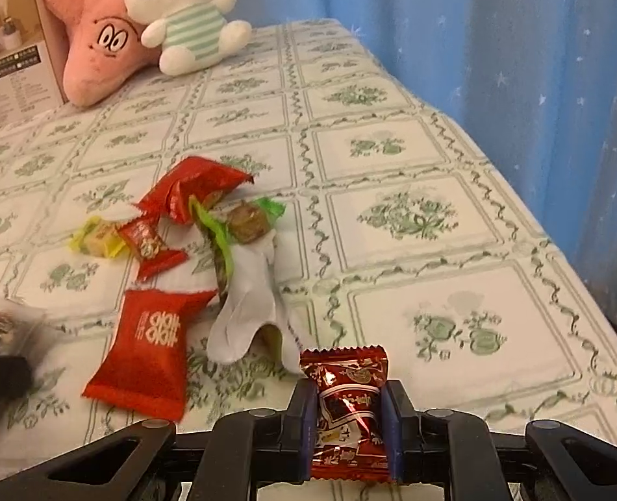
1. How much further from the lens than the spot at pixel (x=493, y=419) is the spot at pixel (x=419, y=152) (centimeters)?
The spot at pixel (x=419, y=152) sits 15.9 centimeters further back.
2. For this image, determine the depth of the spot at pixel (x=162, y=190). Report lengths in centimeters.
I'd say 28.2 centimeters.
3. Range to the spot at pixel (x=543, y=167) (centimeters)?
I'd estimate 80.9 centimeters.
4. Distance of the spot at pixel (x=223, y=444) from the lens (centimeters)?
8.1 centimeters.
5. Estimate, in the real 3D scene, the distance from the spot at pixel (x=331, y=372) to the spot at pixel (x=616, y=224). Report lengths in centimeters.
About 103.7 centimeters apart.
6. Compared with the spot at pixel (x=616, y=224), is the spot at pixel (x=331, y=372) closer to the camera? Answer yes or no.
Yes.
